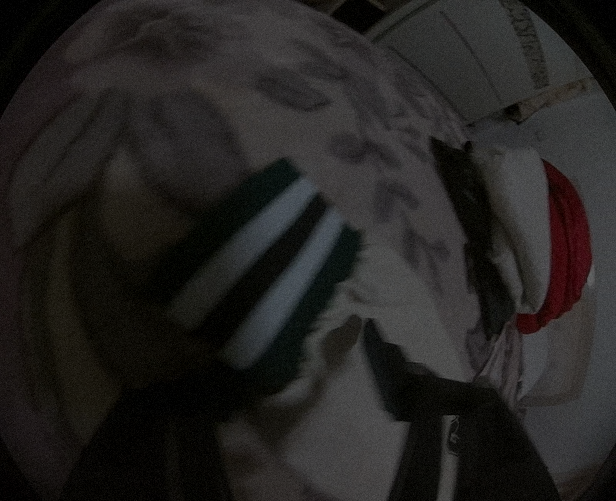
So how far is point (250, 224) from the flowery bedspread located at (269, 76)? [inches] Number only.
4
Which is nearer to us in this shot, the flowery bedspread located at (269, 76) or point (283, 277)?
point (283, 277)
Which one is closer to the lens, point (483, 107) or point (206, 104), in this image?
point (206, 104)
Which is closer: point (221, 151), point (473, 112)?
point (221, 151)
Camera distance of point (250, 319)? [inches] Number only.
3
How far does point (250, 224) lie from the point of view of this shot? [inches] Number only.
4
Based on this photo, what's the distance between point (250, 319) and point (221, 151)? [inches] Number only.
3
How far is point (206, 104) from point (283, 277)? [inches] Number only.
4
